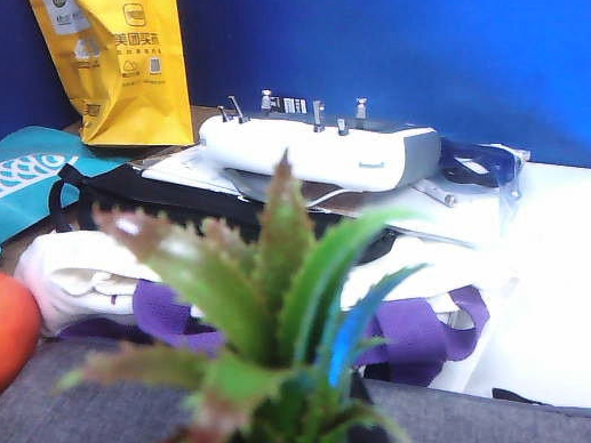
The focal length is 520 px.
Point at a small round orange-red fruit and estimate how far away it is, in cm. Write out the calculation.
Pixel: (9, 317)
Edges: (9, 276), (9, 383)
Span in pixels = 383 - 276 = 107 px
True span ≈ 6.0 cm
Depth = focal length × true span / span in pixels = 520 × 6.0 / 107 = 29.2 cm
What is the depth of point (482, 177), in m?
0.390
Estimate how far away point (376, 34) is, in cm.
46.3
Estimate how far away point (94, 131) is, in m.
0.447
